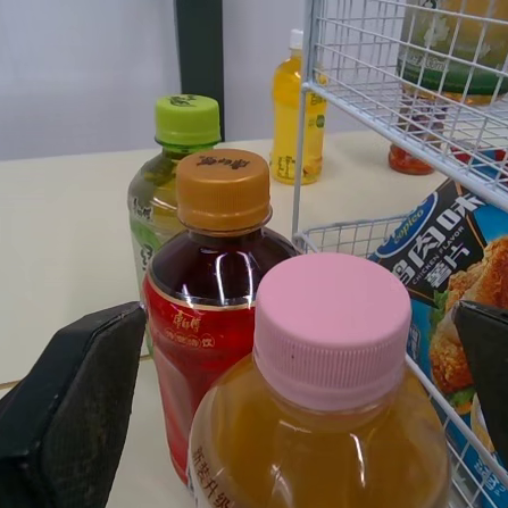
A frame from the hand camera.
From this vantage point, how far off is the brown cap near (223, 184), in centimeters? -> 13.5 cm.
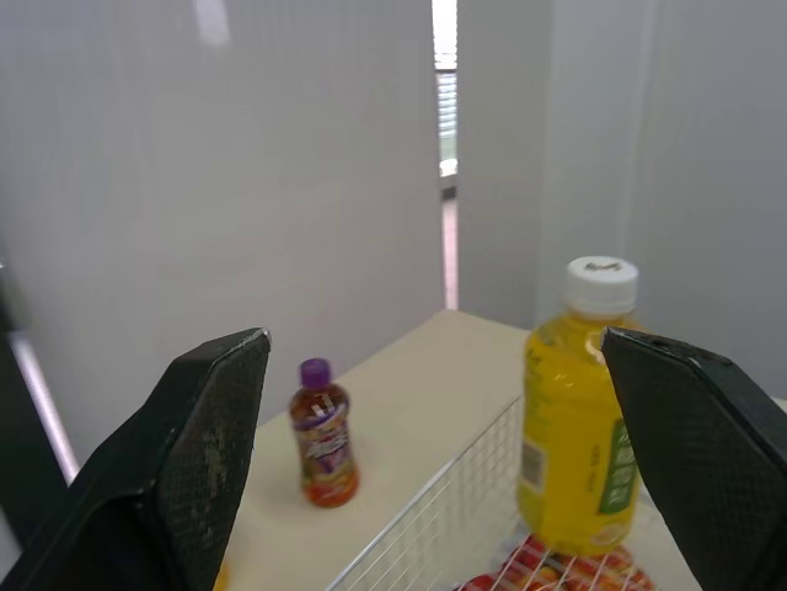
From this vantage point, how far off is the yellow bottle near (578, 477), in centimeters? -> 22.9 cm.
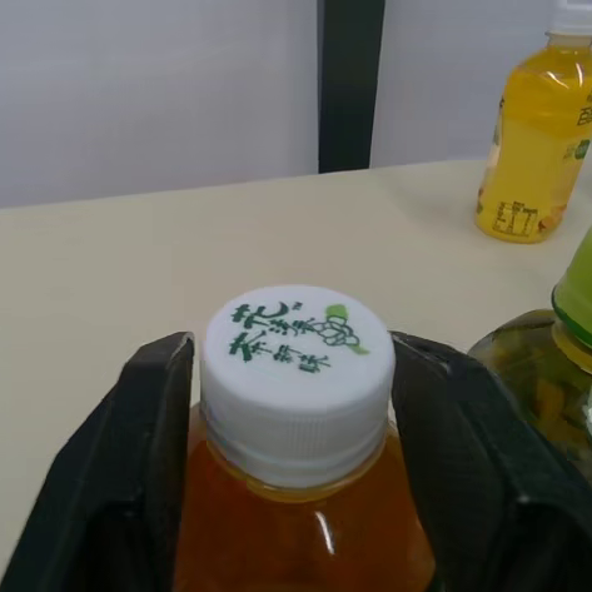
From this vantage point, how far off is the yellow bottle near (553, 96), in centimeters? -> 31.8 cm.
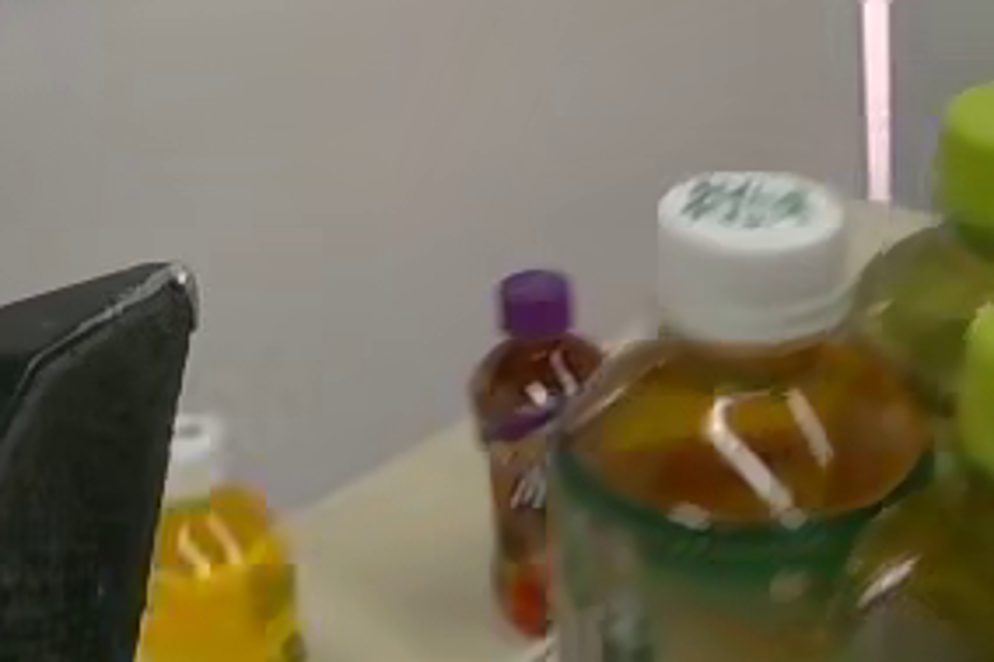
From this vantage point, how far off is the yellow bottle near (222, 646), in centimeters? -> 45.2 cm.
